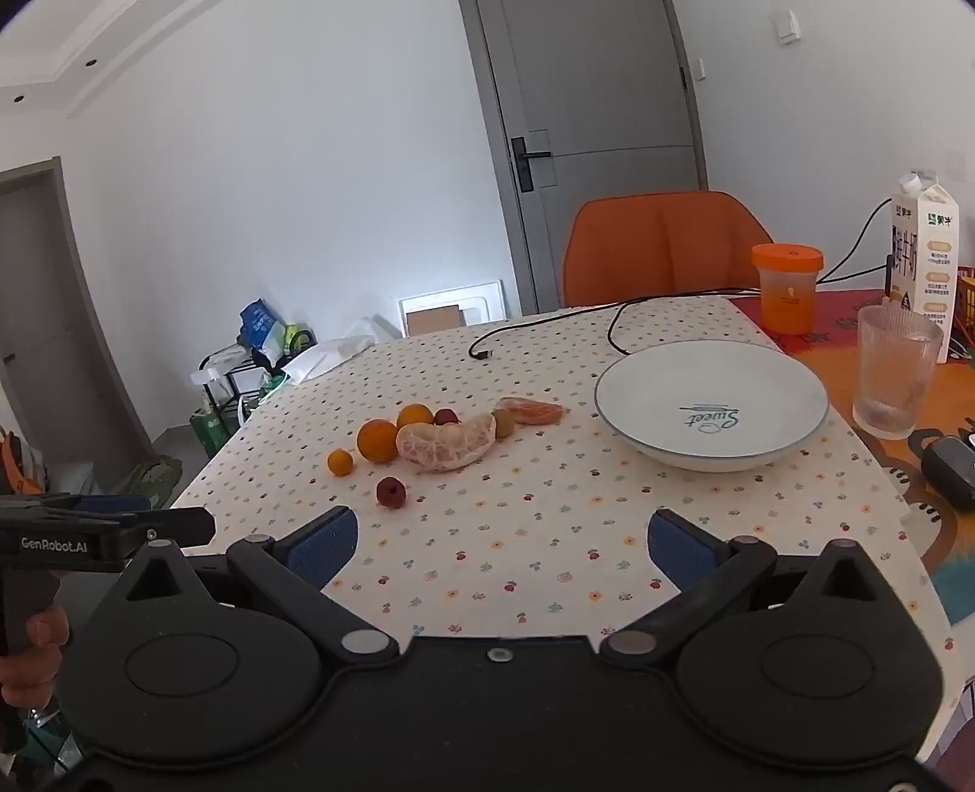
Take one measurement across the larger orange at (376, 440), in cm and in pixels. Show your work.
Actual size ≈ 4.2 cm
Edge pixels: (376, 419), (377, 463)
Size in pixels = sqrt((377 - 376)^2 + (463 - 419)^2) = 44 px
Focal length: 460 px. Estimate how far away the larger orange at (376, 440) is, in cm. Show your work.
Depth = focal length * actual size / size in pixels = 460 * 4.2 / 44 = 43.9 cm
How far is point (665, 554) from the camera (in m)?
0.115
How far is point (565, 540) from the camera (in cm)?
29.5
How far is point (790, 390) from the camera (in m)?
0.352
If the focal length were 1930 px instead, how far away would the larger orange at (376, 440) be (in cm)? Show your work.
Depth = focal length * actual size / size in pixels = 1930 * 4.2 / 44 = 184.2 cm
